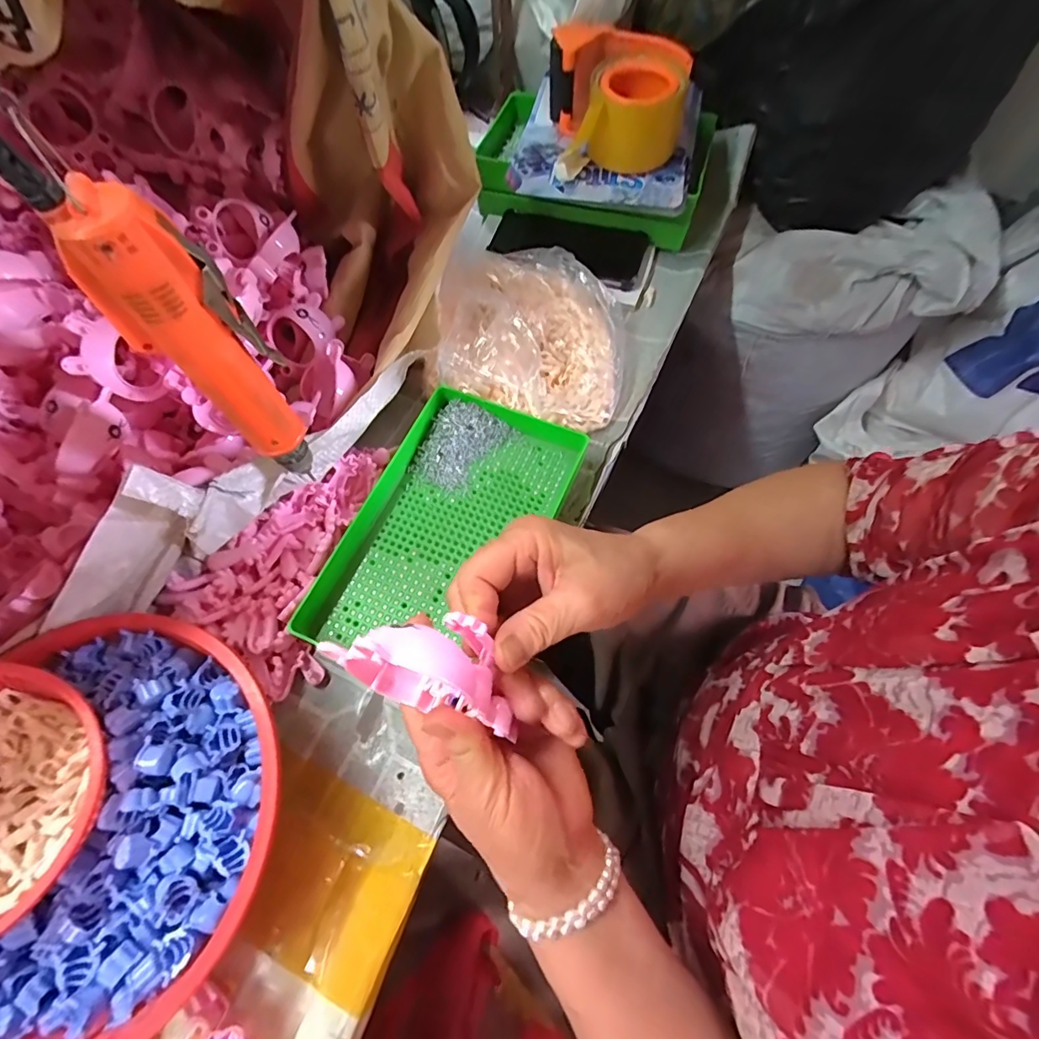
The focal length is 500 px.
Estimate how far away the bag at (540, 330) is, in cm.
46.4
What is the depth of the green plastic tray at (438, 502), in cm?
40.6
